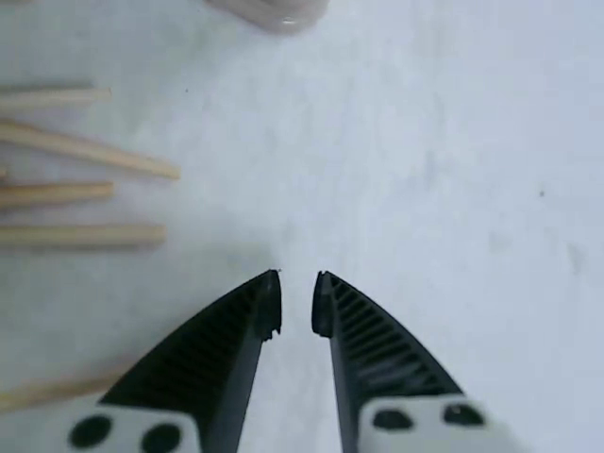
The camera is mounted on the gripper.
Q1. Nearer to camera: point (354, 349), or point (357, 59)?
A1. point (354, 349)

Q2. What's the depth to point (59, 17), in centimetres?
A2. 13.9cm

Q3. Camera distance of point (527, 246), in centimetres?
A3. 20.8cm

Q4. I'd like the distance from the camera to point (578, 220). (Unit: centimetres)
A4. 22.0cm

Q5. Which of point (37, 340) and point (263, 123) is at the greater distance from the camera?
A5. point (263, 123)

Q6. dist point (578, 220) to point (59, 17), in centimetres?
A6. 24.4cm

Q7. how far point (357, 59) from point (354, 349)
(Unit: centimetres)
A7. 12.5cm

